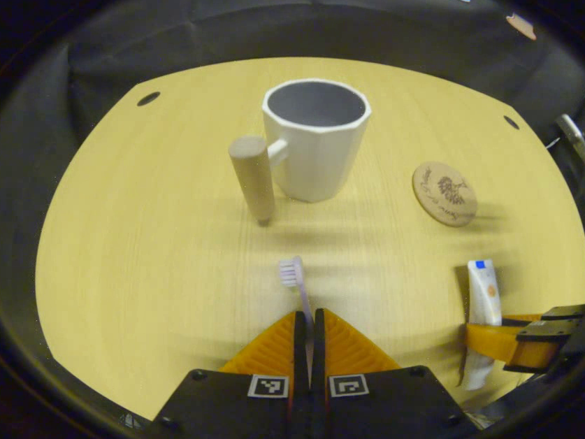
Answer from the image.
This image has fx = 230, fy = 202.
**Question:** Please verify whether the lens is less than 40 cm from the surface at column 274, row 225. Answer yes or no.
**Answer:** yes

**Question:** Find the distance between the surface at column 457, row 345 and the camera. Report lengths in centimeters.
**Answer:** Around 15.3 cm.

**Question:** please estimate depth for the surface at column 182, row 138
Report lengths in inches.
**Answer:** Roughly 11.4 in.

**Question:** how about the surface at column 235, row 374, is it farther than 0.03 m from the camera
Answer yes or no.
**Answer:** yes

